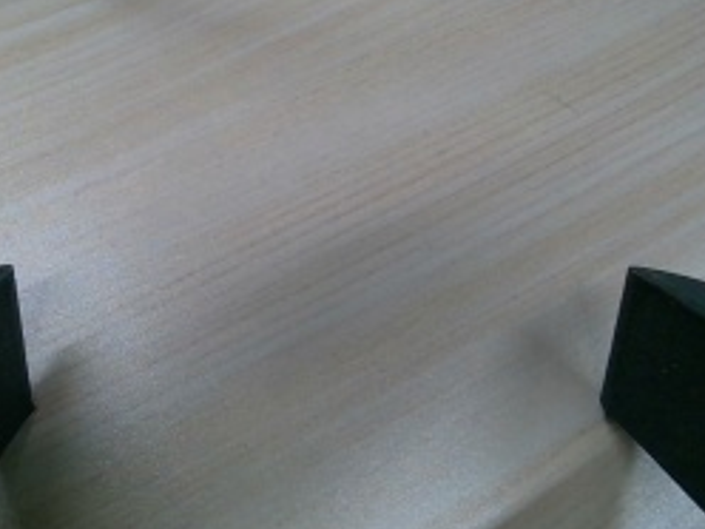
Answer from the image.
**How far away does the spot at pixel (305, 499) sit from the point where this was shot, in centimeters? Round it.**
9

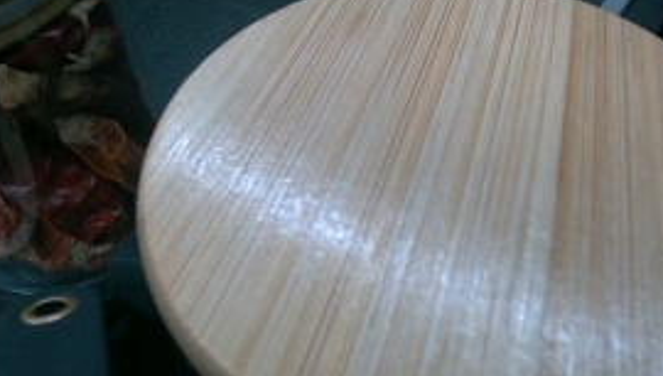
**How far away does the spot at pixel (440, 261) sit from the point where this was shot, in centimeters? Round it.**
6

